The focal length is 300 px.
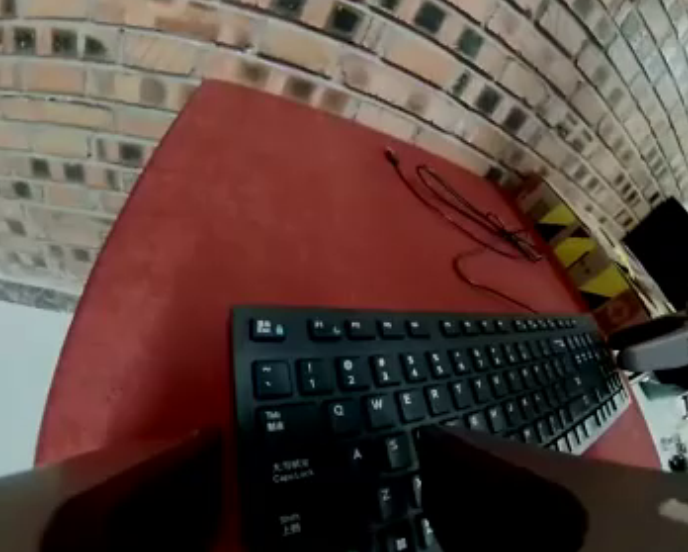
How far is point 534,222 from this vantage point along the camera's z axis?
0.566 metres

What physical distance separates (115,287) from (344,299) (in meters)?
0.135

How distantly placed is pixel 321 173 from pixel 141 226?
183 mm

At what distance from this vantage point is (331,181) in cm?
29.1

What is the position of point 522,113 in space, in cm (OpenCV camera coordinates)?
(34.0, -30.8, 48.6)

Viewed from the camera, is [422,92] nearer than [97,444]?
No

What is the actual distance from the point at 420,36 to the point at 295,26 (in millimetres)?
182

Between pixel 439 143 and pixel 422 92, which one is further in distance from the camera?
pixel 439 143

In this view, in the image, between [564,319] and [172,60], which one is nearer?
[564,319]

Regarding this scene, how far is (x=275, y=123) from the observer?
1.097 feet

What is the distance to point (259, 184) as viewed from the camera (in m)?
0.238

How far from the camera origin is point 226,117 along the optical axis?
0.972ft

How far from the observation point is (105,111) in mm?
365

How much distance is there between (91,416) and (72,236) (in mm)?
683

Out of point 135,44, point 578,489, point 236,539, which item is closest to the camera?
point 578,489

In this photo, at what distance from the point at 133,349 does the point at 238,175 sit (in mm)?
167

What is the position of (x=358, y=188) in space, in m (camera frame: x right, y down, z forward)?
(0.016, -0.090, 0.304)

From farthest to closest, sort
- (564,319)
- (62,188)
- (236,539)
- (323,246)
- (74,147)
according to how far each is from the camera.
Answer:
(62,188), (74,147), (564,319), (323,246), (236,539)

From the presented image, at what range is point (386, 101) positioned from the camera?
451 millimetres

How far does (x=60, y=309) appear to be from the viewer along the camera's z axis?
2.300ft

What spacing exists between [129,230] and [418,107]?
477 millimetres

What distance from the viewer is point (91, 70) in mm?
309

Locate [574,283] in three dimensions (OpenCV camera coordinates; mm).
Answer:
(416, 11, 468)
